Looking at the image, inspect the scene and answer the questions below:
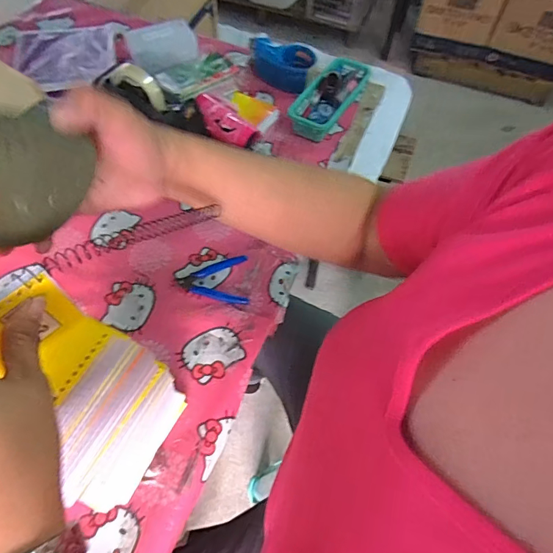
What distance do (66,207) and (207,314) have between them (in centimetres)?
34.7

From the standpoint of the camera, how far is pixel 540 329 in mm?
189

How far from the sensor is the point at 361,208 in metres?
0.38

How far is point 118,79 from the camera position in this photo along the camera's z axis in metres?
0.70

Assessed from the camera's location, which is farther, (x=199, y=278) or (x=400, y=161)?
(x=400, y=161)

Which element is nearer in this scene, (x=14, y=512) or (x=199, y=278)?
(x=14, y=512)

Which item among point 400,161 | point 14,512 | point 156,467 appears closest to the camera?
point 14,512

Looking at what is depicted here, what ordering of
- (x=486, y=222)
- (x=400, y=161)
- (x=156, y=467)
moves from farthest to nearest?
(x=400, y=161), (x=156, y=467), (x=486, y=222)

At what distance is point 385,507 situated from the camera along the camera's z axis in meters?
0.21

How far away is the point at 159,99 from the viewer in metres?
0.72

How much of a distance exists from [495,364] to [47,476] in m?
0.22

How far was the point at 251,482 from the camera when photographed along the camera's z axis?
3.701 ft

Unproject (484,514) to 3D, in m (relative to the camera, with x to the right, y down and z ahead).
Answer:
(0.087, 0.100, 0.170)

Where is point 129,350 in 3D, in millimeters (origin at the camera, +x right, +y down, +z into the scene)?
(-120, 60, 328)

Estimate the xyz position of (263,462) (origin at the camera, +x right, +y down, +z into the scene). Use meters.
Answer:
(-0.036, 0.539, 1.169)

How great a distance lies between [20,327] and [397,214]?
0.940 ft

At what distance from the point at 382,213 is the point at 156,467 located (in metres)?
0.40

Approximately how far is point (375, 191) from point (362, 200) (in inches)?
0.72

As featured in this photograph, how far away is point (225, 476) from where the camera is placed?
3.711 feet

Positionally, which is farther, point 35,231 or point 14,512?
point 35,231

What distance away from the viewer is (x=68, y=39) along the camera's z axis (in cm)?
86.9

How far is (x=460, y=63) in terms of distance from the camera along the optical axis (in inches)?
74.39

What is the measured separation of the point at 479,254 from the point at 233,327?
40.7 centimetres
